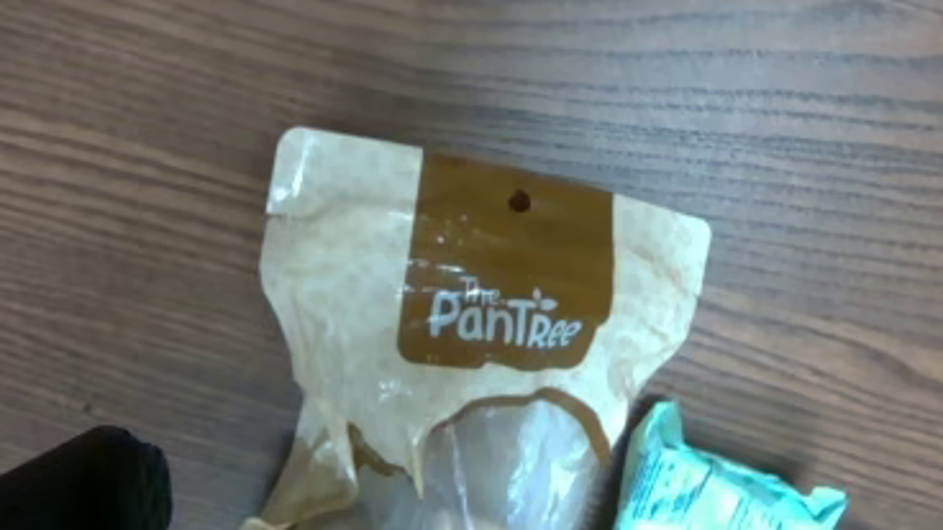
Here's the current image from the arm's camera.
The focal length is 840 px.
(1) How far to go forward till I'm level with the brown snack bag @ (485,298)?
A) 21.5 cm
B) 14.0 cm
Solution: B
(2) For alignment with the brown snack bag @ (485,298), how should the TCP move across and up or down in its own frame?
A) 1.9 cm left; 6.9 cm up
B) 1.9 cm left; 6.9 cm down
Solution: B
